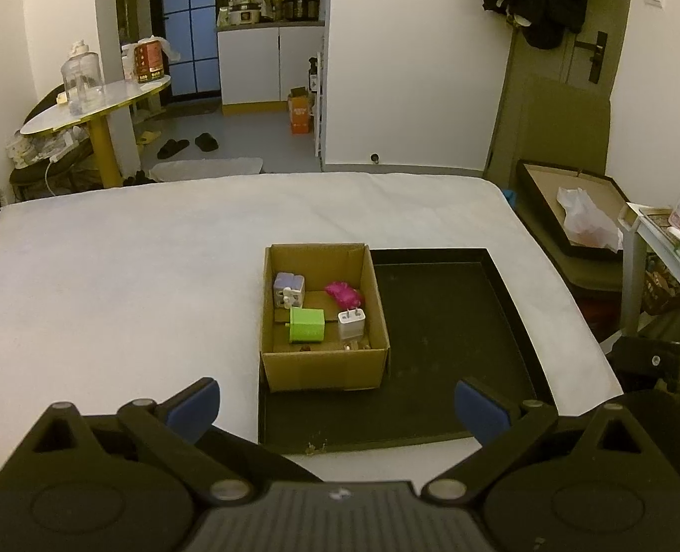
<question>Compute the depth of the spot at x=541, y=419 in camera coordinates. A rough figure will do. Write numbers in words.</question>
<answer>seventy-eight millimetres</answer>
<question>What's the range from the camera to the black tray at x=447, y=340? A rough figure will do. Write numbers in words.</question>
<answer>five hundred fifty-one millimetres</answer>
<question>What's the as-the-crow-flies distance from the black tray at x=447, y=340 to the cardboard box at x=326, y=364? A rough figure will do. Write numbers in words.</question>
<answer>two hundred twenty-five millimetres</answer>
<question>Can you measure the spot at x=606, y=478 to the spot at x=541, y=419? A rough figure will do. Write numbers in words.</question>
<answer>twenty-eight millimetres</answer>
